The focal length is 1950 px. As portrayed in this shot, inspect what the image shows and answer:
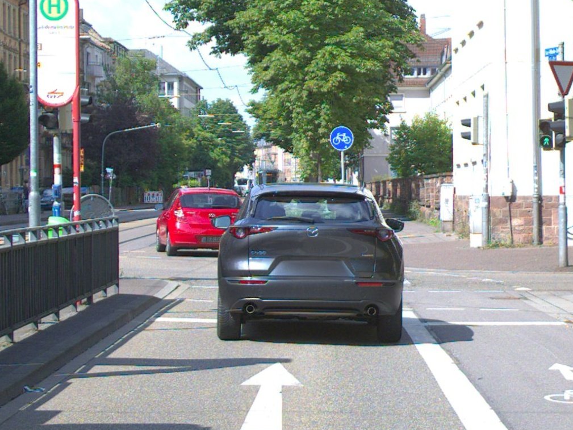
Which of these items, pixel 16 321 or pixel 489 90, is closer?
pixel 16 321

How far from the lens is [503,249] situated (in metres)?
40.3

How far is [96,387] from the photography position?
48.0ft

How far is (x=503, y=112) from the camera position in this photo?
41.0 metres

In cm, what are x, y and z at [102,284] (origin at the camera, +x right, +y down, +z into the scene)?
(-207, 78, 2205)

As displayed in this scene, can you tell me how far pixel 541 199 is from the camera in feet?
133

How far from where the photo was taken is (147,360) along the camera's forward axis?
54.8 feet

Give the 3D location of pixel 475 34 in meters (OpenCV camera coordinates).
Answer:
(5.01, -4.74, 51.47)

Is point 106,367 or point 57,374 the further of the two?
point 106,367

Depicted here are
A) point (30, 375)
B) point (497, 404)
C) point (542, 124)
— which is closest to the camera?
point (497, 404)

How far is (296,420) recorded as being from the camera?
491 inches

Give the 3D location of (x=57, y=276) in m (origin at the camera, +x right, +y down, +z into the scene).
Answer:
(-2.17, 0.58, 18.50)

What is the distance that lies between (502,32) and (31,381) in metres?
29.1

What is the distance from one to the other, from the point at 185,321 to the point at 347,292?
413 cm

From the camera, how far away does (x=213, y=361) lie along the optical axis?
16.9m

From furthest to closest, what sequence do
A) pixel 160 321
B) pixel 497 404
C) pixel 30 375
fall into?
1. pixel 160 321
2. pixel 30 375
3. pixel 497 404

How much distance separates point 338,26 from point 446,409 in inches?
2230

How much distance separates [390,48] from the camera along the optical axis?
69.4 metres

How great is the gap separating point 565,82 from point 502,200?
2796mm

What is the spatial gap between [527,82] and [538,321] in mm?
18690

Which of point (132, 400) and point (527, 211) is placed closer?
point (132, 400)

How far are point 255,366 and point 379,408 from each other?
305 centimetres

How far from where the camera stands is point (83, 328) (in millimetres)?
18802
